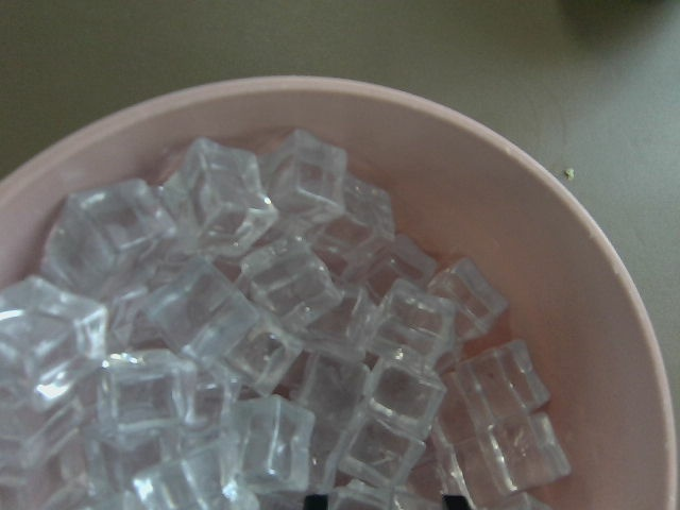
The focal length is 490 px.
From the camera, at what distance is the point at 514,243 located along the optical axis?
0.161m

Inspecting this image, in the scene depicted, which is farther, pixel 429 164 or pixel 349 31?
pixel 349 31

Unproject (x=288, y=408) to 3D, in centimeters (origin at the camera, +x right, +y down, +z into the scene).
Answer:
(-1.7, 5.0, 15.7)

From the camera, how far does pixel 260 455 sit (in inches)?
5.94

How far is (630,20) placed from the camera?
268mm

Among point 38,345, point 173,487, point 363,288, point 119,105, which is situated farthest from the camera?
point 119,105

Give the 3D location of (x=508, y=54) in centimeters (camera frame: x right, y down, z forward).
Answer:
(8.4, -10.0, 24.6)

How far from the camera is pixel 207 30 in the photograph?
20.8 centimetres

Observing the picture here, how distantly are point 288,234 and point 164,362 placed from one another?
52 mm

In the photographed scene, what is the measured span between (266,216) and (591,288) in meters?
0.099

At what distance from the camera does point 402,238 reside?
0.182m

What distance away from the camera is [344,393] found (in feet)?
0.575

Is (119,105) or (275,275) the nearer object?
(275,275)

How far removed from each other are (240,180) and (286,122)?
0.065ft

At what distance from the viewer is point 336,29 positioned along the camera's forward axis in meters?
0.223

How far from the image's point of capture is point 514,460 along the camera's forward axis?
0.175m

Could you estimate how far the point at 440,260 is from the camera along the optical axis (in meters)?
0.189

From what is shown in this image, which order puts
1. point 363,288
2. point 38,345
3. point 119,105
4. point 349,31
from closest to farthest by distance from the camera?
point 38,345 < point 363,288 < point 119,105 < point 349,31

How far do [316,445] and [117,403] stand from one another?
0.231 feet

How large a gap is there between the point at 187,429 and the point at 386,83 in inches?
6.64

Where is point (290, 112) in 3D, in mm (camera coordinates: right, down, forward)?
(-13, -37, 130)

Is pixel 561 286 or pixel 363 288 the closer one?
pixel 561 286

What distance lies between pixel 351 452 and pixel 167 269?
91mm
